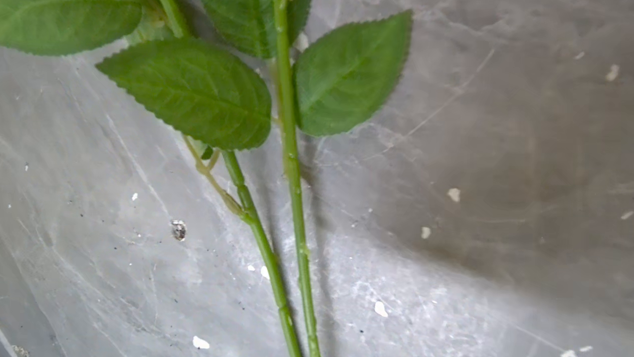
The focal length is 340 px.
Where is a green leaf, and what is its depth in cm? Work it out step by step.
Position in the image: (347, 69)
Edges: (296, 89), (403, 65)
Apparent size = sqrt((403 - 296)^2 + (89 - 65)^2) = 110 px
Physical size ≈ 4.1 cm
Distance = focal length * physical size / apparent size = 340 * 4.1 / 110 = 12.7 cm
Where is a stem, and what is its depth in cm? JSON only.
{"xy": [287, 97], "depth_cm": 12.9}
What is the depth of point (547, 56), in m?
0.112
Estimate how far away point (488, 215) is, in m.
0.128
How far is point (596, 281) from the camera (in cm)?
12.3
